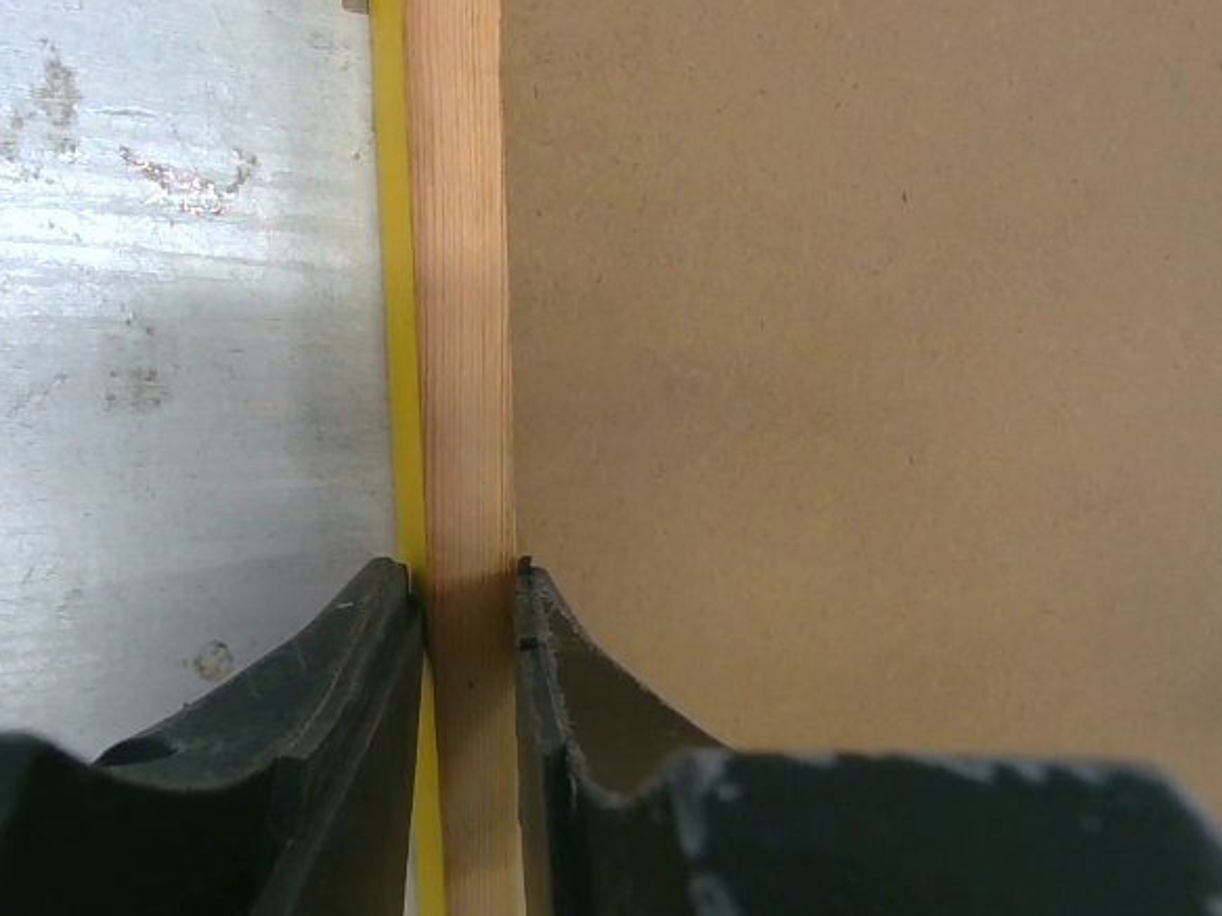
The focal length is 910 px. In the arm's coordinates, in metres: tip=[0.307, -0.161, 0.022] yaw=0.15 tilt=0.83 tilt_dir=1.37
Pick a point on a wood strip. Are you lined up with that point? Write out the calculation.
Wood strip: pixel (441, 246)
Going straight down, the gripper lands at: (462, 581)
Offset right in the picture ≈ -0.005 m
Offset up in the picture ≈ 0.053 m
Picture right, in the arm's axes = (cos(yaw), sin(yaw)) = (cos(0.15), sin(0.15)) = (0.989, 0.149)
Picture up, in the arm's axes = (-sin(yaw), cos(yaw)) = (-0.149, 0.989)
Move = offset right × picture right + offset up × picture up = -0.005 × (0.989, 0.149) + 0.053 × (-0.149, 0.989) = (-0.013, 0.052) m
Goal = tip + move = (0.307, -0.161) + (-0.013, 0.052) = (0.294, -0.109) m
Length of the move = √((-0.013)² + 0.052²) = 0.054 m
Lined up (within 0.02 m)? 0.054 ≥ 0.02, so no
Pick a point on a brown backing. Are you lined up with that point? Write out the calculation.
Brown backing: pixel (952, 214)
Going straight down, the gripper lands at: (462, 581)
Offset right in the picture ≈ 0.101 m
Offset up in the picture ≈ 0.065 m
Picture right, in the arm's axes = (cos(yaw), sin(yaw)) = (cos(0.15), sin(0.15)) = (0.989, 0.149)
Picture up, in the arm's axes = (-sin(yaw), cos(yaw)) = (-0.149, 0.989)
Move = offset right × picture right + offset up × picture up = 0.101 × (0.989, 0.149) + 0.065 × (-0.149, 0.989) = (0.090, 0.079) m
Goal = tip + move = (0.307, -0.161) + (0.090, 0.079) = (0.397, -0.082) m
Length of the move = √(0.090² + 0.079²) = 0.120 m
Lined up (within 0.02 m)? 0.120 ≥ 0.02, so no
